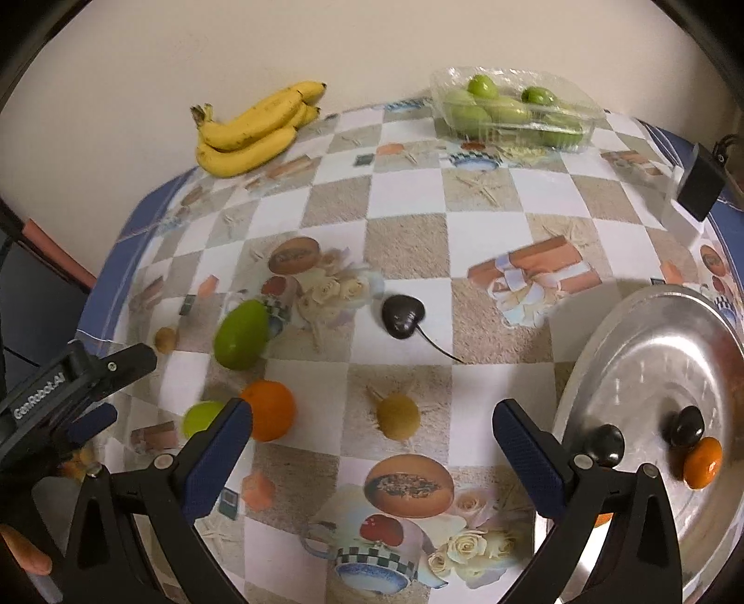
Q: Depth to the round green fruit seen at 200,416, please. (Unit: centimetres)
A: Roughly 16.6 centimetres from the viewpoint.
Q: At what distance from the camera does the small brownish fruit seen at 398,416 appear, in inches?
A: 5.8 inches or so.
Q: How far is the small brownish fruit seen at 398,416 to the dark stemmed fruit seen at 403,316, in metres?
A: Best guess: 0.060 metres.
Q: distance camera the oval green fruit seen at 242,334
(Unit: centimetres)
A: Depth: 18.8 centimetres.
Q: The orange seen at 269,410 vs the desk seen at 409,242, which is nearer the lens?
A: The orange is closer.
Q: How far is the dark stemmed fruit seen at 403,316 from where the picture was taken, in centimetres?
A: The depth is 17.2 centimetres.
